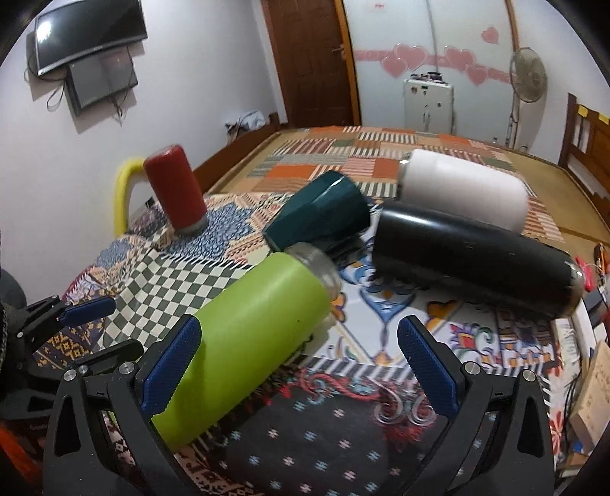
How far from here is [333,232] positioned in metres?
0.193

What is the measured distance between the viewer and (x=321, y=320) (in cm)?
14.8

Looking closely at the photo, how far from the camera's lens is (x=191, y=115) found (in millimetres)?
1308

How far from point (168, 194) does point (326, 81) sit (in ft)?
8.331

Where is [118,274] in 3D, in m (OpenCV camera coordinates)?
(-0.345, 0.041, 0.356)

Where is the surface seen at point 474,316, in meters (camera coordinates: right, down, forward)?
(0.144, 0.052, 0.148)

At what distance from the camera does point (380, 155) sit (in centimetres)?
80.8

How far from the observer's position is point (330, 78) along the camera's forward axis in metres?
1.992

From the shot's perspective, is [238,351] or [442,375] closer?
[442,375]

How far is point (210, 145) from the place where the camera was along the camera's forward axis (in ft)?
5.115

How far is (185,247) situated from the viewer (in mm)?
290

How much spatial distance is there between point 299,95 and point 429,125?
5.247 ft

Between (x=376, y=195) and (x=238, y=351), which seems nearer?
(x=238, y=351)

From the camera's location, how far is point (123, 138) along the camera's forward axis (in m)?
0.886

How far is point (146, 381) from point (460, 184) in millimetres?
243

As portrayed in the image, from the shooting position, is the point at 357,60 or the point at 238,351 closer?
the point at 238,351

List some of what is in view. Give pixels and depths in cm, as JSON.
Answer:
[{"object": "white cup", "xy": [461, 190], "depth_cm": 16.3}, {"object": "black flask", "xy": [469, 260], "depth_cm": 13.2}]

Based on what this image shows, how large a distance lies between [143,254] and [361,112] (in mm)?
1984
